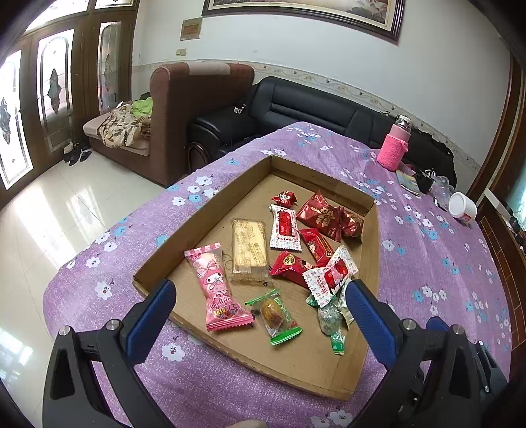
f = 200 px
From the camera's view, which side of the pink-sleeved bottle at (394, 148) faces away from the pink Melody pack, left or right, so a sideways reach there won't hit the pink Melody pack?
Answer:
right
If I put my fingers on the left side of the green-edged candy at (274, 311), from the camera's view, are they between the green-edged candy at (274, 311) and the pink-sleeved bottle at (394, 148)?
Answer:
no
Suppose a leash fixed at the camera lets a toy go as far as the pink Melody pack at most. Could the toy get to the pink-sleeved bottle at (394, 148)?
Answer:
no
